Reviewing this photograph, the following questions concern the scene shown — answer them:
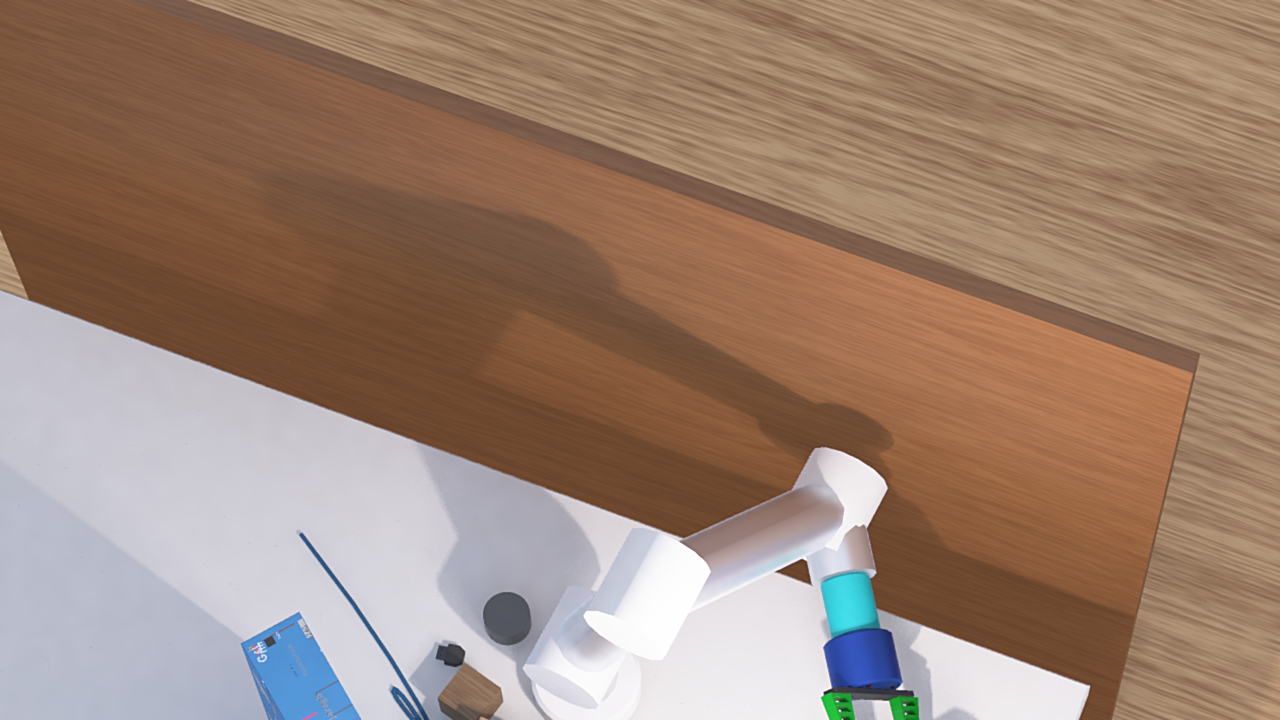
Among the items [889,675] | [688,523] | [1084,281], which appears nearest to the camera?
[889,675]

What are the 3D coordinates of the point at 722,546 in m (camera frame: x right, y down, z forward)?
(0.074, 0.167, 3.785)

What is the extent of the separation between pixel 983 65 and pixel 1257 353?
49.0 centimetres

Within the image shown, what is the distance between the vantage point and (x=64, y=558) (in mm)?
4140

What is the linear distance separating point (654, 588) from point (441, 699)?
423 millimetres

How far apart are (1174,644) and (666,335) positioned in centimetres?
101.2

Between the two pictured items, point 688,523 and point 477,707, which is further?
point 688,523

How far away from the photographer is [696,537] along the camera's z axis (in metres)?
3.785

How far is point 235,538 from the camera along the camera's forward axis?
414.3cm

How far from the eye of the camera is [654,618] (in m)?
3.672

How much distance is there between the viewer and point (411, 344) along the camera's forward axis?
4361 millimetres

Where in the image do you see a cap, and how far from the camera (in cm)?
(507,618), 407.4 cm

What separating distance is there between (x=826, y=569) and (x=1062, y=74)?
1.296m

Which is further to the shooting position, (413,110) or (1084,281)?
(1084,281)

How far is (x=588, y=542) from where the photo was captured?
13.550 ft

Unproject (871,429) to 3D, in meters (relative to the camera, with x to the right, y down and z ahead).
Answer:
(0.224, 0.067, 4.076)

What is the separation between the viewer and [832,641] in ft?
12.941

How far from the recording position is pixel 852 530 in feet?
13.032

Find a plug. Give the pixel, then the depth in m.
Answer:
[451, 655], 4.080 m
